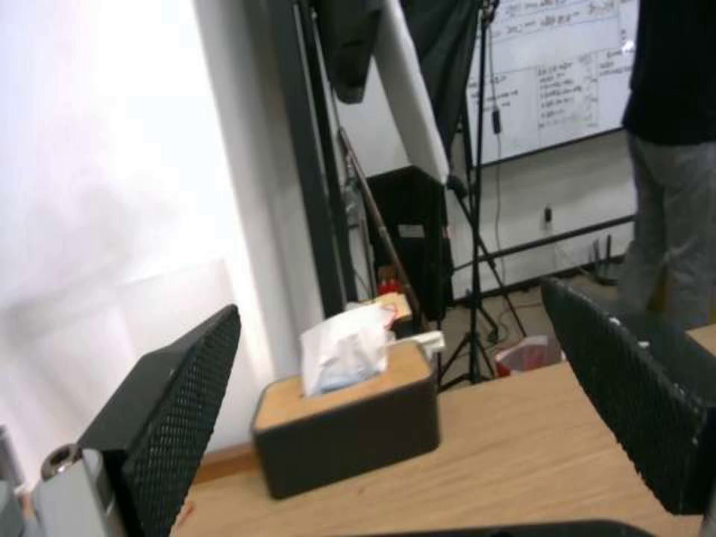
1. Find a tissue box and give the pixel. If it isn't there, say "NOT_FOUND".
column 346, row 426
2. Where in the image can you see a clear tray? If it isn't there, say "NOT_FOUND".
NOT_FOUND
